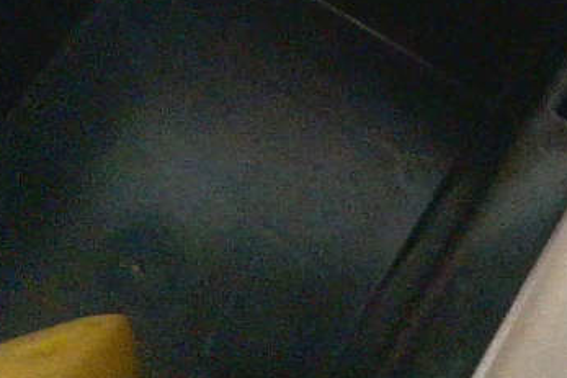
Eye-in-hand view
(1) which way to nudge the arm for the black bin at pixel (227, 141), left or right
Format: JSON
Solution: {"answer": "left"}
